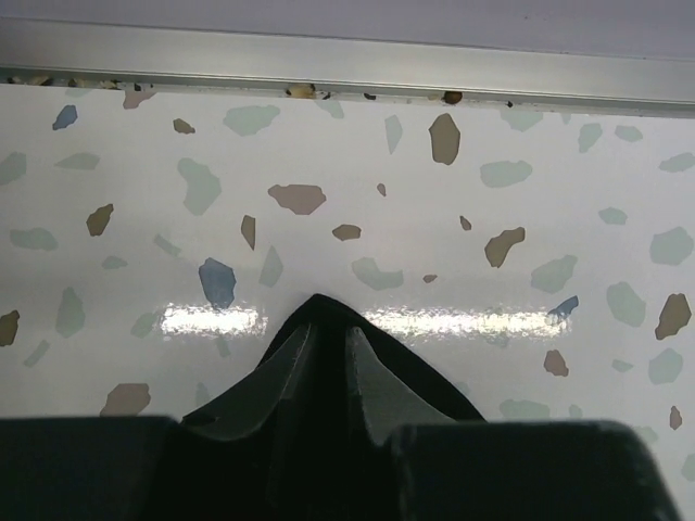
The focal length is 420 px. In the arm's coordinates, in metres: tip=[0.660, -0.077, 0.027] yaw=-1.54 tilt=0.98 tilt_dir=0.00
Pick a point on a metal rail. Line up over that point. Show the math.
Metal rail: at (326, 54)
Spot straight below the gripper: (331, 333)
Gap right in the image: about -0.002 m
Gap up in the image: about 0.117 m
Image right, in the arm's axes = (cos(yaw), sin(yaw)) = (cos(-1.54), sin(-1.54)) = (0.031, -1.000)
Image up, in the arm's axes = (-sin(yaw), cos(yaw)) = (1.000, 0.031)
Move = gap right * image right + gap up * image up = -0.002 * (0.031, -1.000) + 0.117 * (1.000, 0.031) = (0.117, 0.006) m
Target = tip + move = (0.660, -0.077) + (0.117, 0.006) = (0.777, -0.071) m
Length of the move = sqrt(0.117^2 + 0.006^2) = 0.117 m
Lined up before moving (within 0.02 m)? 0.117 >= 0.02, so no
